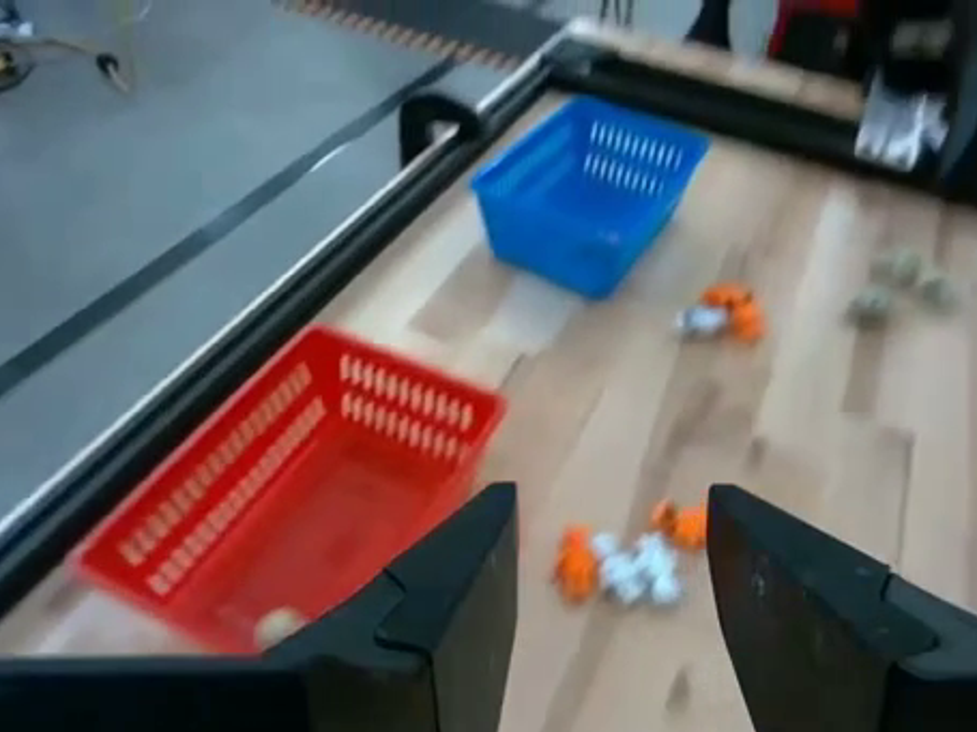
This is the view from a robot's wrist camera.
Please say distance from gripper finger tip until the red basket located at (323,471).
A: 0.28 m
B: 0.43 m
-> A
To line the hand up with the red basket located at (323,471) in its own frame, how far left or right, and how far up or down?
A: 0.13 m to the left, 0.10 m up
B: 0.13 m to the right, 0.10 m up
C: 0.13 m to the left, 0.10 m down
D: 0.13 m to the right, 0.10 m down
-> C
